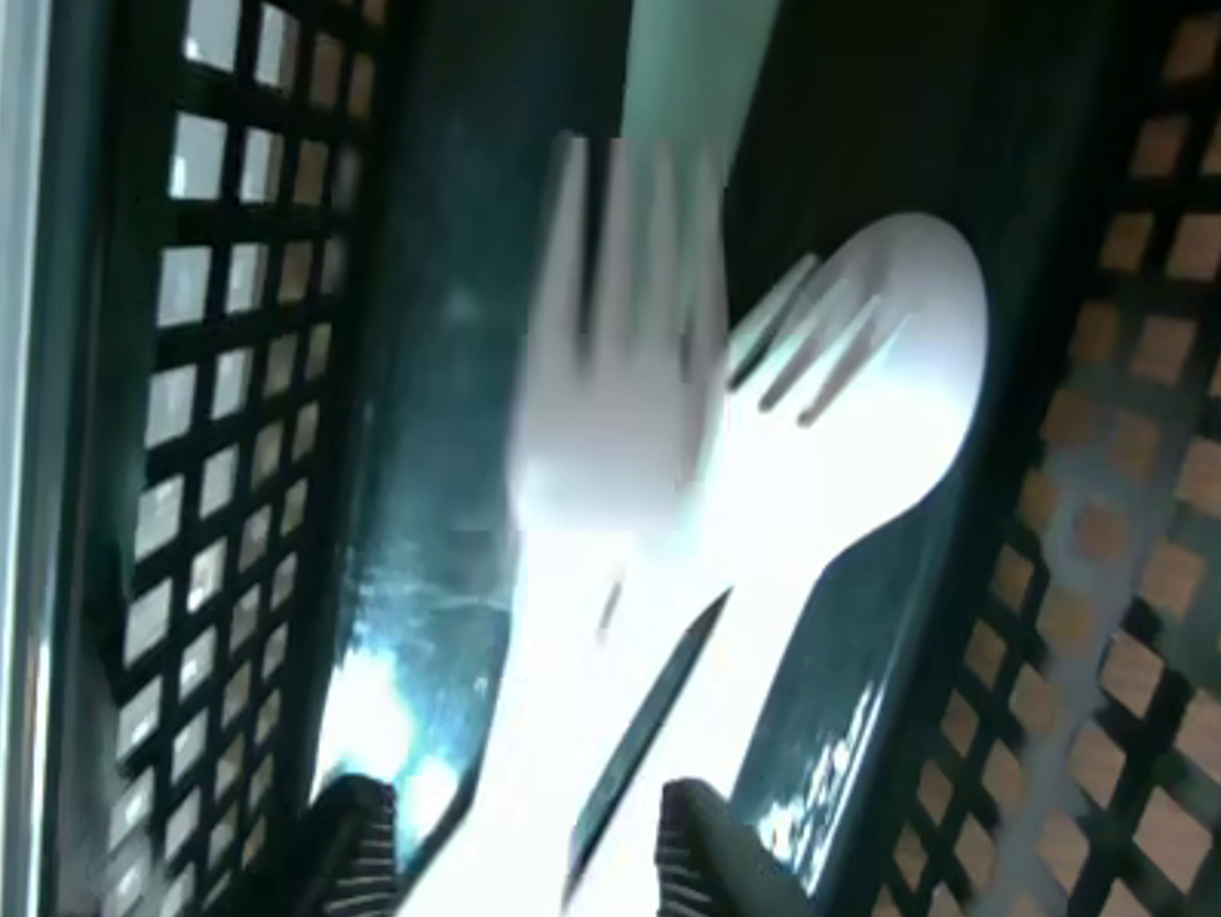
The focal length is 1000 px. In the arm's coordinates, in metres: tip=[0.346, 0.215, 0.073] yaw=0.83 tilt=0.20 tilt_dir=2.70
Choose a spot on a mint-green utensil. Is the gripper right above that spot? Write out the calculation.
Mint-green utensil: pixel (707, 16)
Spot straight below the gripper: (546, 604)
Error right in the picture ~ 0.022 m
Error up in the picture ~ 0.089 m
Picture right, in the arm's axes = (cos(yaw), sin(yaw)) = (cos(0.83), sin(0.83)) = (0.675, 0.738)
Picture up, in the arm's axes = (-sin(yaw), cos(yaw)) = (-0.738, 0.675)
Move = error right * picture right + error up * picture up = 0.022 * (0.675, 0.738) + 0.089 * (-0.738, 0.675) = (-0.051, 0.076) m
Target = tip + move = (0.346, 0.215) + (-0.051, 0.076) = (0.295, 0.291) m
Distance to move = sqrt((-0.051)**2 + 0.076**2) = 0.092 m
Lined up (within 0.02 m)? 0.092 >= 0.02, so no
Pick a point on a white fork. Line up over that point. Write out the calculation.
White fork: pixel (602, 308)
Spot straight below the gripper: (546, 604)
Error right in the picture ~ 0.008 m
Error up in the picture ~ 0.048 m
Picture right, in the arm's axes = (cos(yaw), sin(yaw)) = (cos(0.83), sin(0.83)) = (0.675, 0.738)
Picture up, in the arm's axes = (-sin(yaw), cos(yaw)) = (-0.738, 0.675)
Move = error right * picture right + error up * picture up = 0.008 * (0.675, 0.738) + 0.048 * (-0.738, 0.675) = (-0.030, 0.038) m
Target = tip + move = (0.346, 0.215) + (-0.030, 0.038) = (0.316, 0.253) m
Distance to move = sqrt((-0.030)**2 + 0.038**2) = 0.048 m
Lined up to begin with (within 0.02 m)? 0.048 >= 0.02, so no
